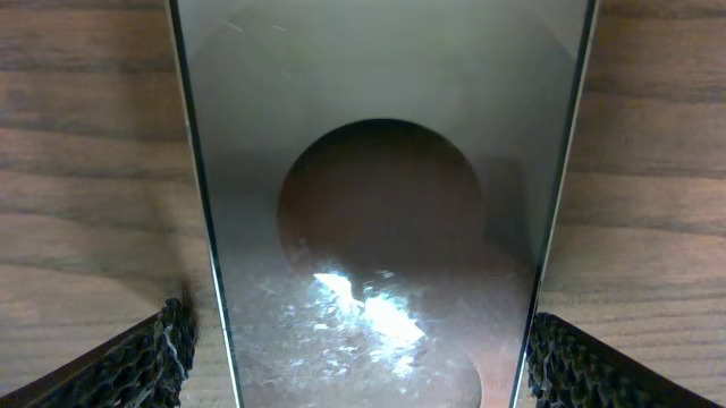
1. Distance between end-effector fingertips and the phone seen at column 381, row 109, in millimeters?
57 millimeters
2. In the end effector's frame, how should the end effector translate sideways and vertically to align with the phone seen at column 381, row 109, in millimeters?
right: 4 millimeters, up: 56 millimeters
